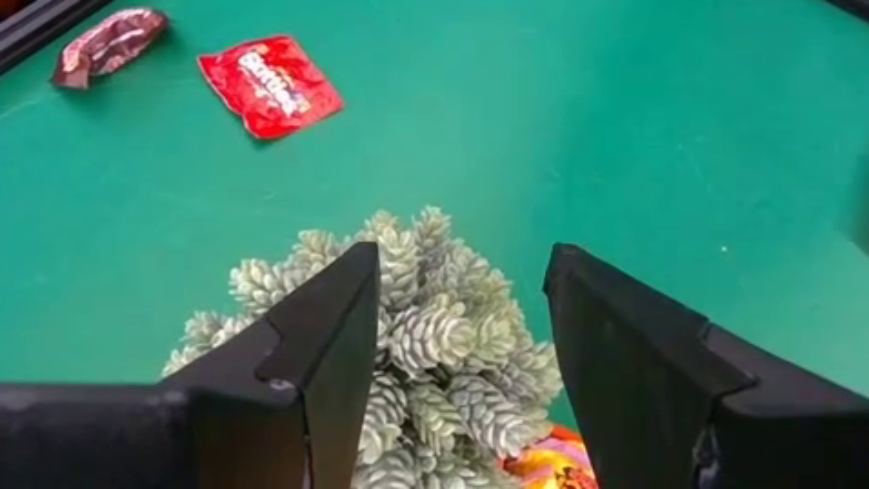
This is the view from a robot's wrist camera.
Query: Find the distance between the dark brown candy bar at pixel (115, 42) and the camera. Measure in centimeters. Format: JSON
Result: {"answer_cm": 40}
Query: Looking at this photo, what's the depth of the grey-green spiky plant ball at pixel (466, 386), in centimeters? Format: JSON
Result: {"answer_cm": 22}
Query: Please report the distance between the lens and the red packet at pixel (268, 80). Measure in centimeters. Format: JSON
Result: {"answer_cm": 42}
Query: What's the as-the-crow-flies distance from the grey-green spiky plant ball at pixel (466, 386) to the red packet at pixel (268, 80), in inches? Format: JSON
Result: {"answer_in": 11}
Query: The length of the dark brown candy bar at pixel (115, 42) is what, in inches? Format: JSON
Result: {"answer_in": 3}
